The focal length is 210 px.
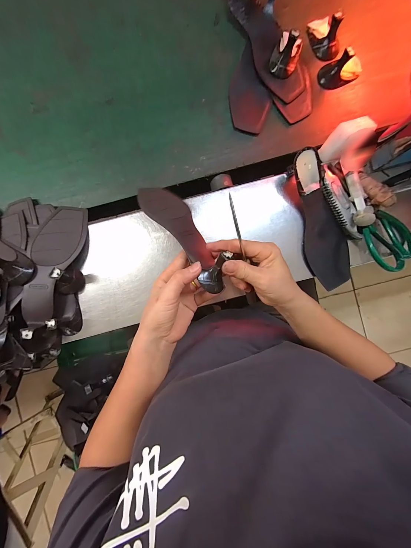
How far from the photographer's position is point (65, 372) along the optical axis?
1.989ft

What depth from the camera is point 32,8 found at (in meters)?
0.400

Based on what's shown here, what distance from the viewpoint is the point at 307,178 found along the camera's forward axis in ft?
1.165

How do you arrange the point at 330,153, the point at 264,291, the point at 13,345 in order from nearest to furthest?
1. the point at 264,291
2. the point at 13,345
3. the point at 330,153

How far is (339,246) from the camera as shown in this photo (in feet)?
1.255

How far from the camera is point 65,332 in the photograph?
0.391m

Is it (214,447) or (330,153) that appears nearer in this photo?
(214,447)

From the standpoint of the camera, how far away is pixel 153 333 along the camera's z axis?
0.258 m

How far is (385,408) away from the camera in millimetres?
190

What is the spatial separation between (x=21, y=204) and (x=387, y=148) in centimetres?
64.7

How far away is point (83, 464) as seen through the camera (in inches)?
10.94

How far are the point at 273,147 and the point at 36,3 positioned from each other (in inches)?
20.76

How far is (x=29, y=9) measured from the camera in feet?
1.311

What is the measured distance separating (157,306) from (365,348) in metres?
0.304

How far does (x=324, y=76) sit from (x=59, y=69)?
1.675 ft

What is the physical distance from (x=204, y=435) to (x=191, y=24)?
661 millimetres

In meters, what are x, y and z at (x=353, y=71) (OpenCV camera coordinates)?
(0.282, -0.386, 0.399)

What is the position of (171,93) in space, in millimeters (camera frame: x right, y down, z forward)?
(-66, -350, 406)

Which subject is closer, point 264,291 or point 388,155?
point 264,291

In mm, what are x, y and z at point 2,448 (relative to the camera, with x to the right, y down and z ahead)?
(-890, 762, 919)

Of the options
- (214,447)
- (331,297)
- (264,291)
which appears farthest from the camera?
(331,297)

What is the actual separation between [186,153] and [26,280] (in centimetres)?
35.6
